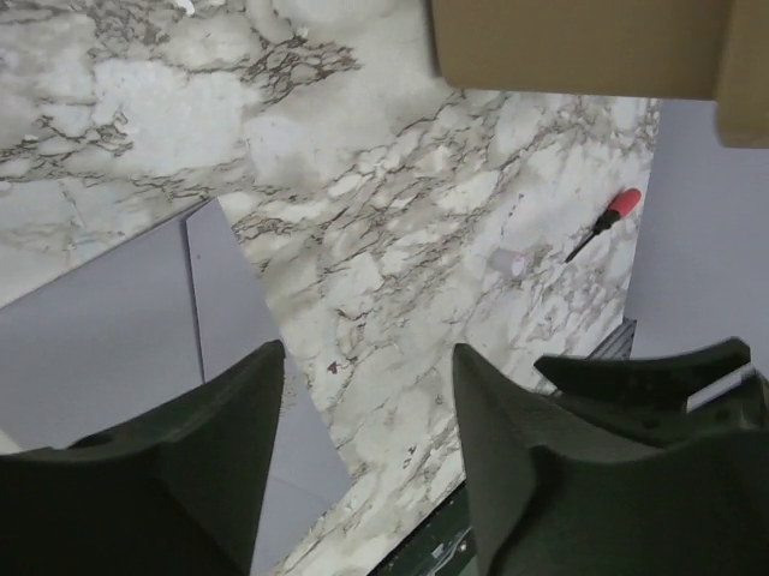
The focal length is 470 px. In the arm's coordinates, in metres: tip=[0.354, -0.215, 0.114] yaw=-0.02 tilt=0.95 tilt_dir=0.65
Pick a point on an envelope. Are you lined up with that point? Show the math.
Envelope: at (159, 315)
Where the gripper would land if it went straight down: (210, 285)
Error right in the image ≈ -0.024 m
Error up in the image ≈ -0.007 m
Image right, in the arm's axes = (cos(yaw), sin(yaw)) = (cos(-0.02), sin(-0.02)) = (1.000, -0.020)
Image up, in the arm's axes = (-sin(yaw), cos(yaw)) = (0.020, 1.000)
Move = error right × image right + error up × image up = -0.024 × (1.000, -0.020) + (-0.007) × (0.020, 1.000) = (-0.024, -0.007) m
Goal = tip + move = (0.354, -0.215) + (-0.024, -0.007) = (0.330, -0.222) m
Length of the move = √((-0.024)² + (-0.007)²) = 0.025 m
Lined up (within 0.02 m)? 0.025 ≥ 0.02, so no
